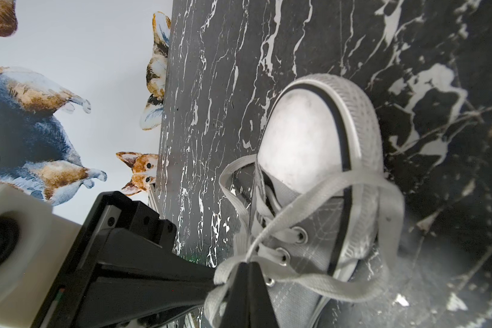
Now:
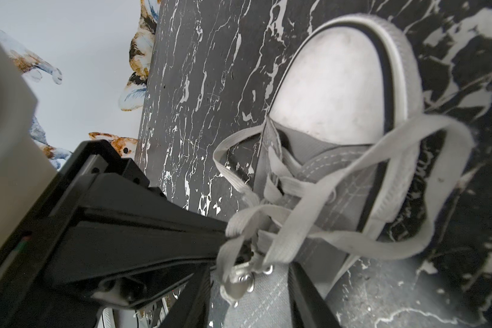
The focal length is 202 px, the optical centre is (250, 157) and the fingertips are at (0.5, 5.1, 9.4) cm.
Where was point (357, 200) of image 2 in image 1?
[327, 243]
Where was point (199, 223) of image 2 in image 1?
[193, 272]
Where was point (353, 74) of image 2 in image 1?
[314, 134]
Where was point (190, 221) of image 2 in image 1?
[185, 271]
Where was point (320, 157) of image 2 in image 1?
[293, 204]
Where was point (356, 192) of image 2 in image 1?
[324, 237]
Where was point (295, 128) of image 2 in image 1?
[274, 175]
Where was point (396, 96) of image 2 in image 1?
[351, 154]
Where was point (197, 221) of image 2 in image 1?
[191, 270]
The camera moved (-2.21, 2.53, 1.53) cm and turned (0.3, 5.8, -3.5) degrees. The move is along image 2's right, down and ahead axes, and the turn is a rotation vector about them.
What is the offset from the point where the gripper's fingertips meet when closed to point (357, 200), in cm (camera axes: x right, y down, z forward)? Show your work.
Same point in image 1: (327, 243)
Lens distortion: small
Corrected for the turn = (327, 243) rotated by (-0.3, -5.8, 3.5) degrees = (299, 245)
Shift in x = 299 − 357 = -58 px
Pixels from centre = 299 − 250 = 49 px
Depth = (focal length × move right − pixels from centre × move ahead) / shift = (202 × (-2.21) − 49 × 1.53) / (-58) = (-446.42 − 74.97) / (-58) = -521.39 / (-58) = 9.0 cm
Right of the camera = (x − centre x) × depth / focal length = (357 − 250) × 9.0 / 202 = 4.8 cm
Down from the camera = (y − centre y) × depth / focal length = (200 − 157) × 9.0 / 202 = 1.9 cm
From the fingertips = (right, down, depth) − fingertips = (4.8, 1.9, 9.0) − (0.5, 5.1, 9.4) = (4.3, -3.2, -0.4) cm
Between the fingers? no
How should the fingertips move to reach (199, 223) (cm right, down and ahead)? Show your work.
Same point in image 1: (193, 272)
Lens distortion: small, but non-square pixels can throw off triangulation
Depth by eye ≈ 9.9 cm
Right of the camera ≈ -2.5 cm
Down from the camera ≈ 3.0 cm
From the fingertips = (right, down, depth) − fingertips = (-2.5, 3.0, 9.9) − (0.5, 5.1, 9.4) = (-3.0, -2.1, 0.5) cm
Between the fingers? maybe
